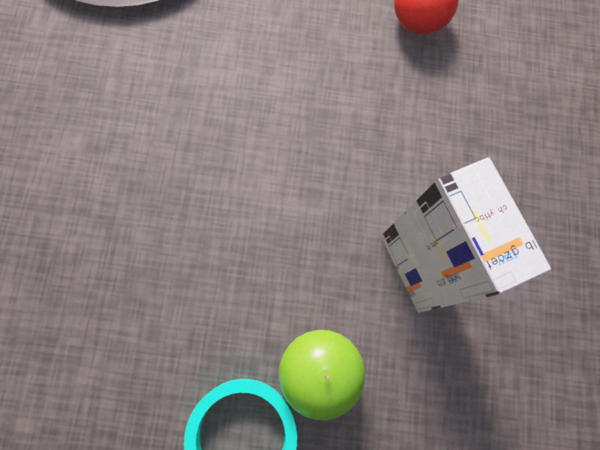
Tell me the distance between the camera and the box seen at (463, 241). Use centimeters.
31.9 centimetres
Estimate the camera's range to the spot at pixel (0, 260). Use centimeters.
45.6 centimetres
The spot at pixel (178, 239) is how far from the box seen at (463, 241)? Use centimeters.
27.3 centimetres
Compared with the spot at pixel (178, 239), is the spot at pixel (293, 391) closer to the camera? Answer yes or no.
Yes
quick q: the spot at pixel (460, 186) under 60 centimetres from the cam? Answer yes or no.
Yes
Determine the distance from the spot at pixel (460, 186) to the spot at pixel (293, 391). Use centimeters.
20.7 centimetres
Along the viewing direction, how far away is the spot at pixel (299, 358)? Use centimeters.
39.2 centimetres
